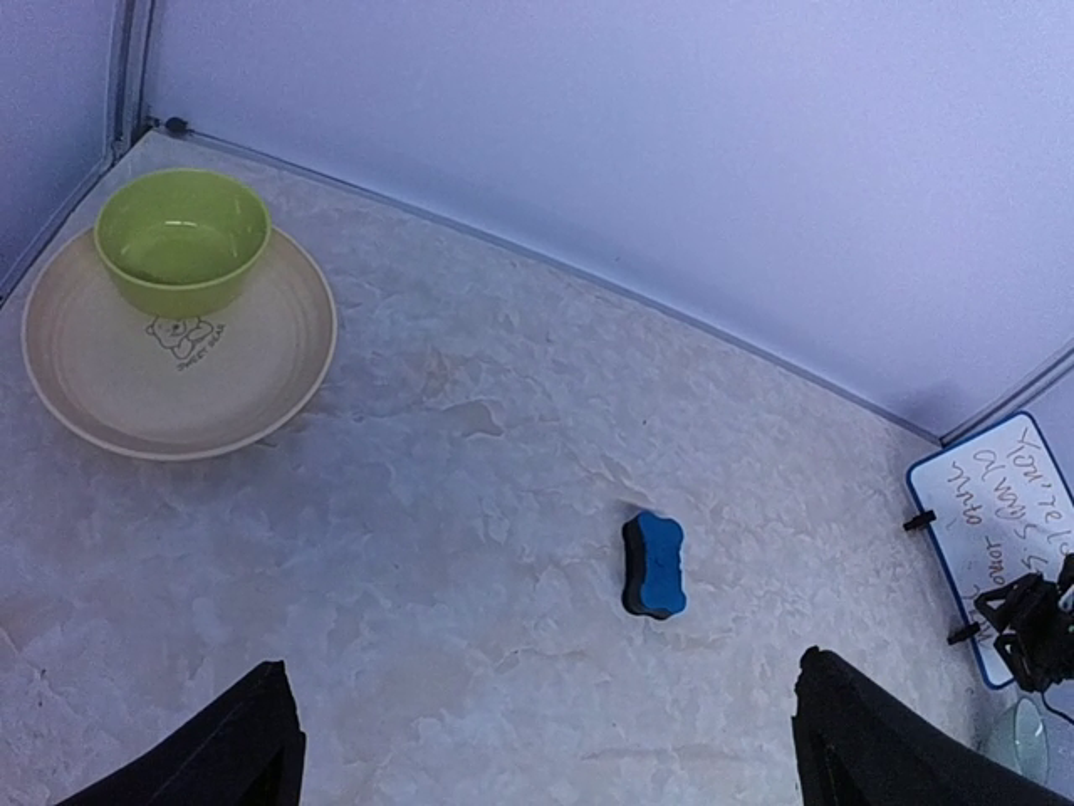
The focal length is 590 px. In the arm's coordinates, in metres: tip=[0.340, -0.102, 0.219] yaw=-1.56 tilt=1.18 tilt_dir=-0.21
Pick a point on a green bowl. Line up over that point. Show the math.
Green bowl: pixel (180, 235)
Spot straight below the gripper: (340, 755)
Error right in the image ≈ -0.170 m
Error up in the image ≈ 0.282 m
Image right, in the arm's axes = (cos(yaw), sin(yaw)) = (cos(-1.56), sin(-1.56)) = (0.011, -1.000)
Image up, in the arm's axes = (-sin(yaw), cos(yaw)) = (1.000, 0.011)
Move = error right × image right + error up × image up = -0.170 × (0.011, -1.000) + 0.282 × (1.000, 0.011) = (0.280, 0.173) m
Goal = tip + move = (0.340, -0.102) + (0.280, 0.173) = (0.620, 0.071) m
Length of the move = √(0.280² + 0.173²) = 0.329 m
Lined up before moving (within 0.02 m)? 0.329 ≥ 0.02, so no
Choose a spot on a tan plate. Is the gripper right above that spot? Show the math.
Tan plate: pixel (165, 390)
Spot straight below the gripper: (340, 755)
Error right in the image ≈ -0.134 m
Error up in the image ≈ 0.174 m
Image right, in the arm's axes = (cos(yaw), sin(yaw)) = (cos(-1.56), sin(-1.56)) = (0.011, -1.000)
Image up, in the arm's axes = (-sin(yaw), cos(yaw)) = (1.000, 0.011)
Move = error right × image right + error up × image up = -0.134 × (0.011, -1.000) + 0.174 × (1.000, 0.011) = (0.173, 0.136) m
Goal = tip + move = (0.340, -0.102) + (0.173, 0.136) = (0.513, 0.034) m
Length of the move = √(0.173² + 0.136²) = 0.220 m
Lined up (within 0.02 m)? 0.220 ≥ 0.02, so no
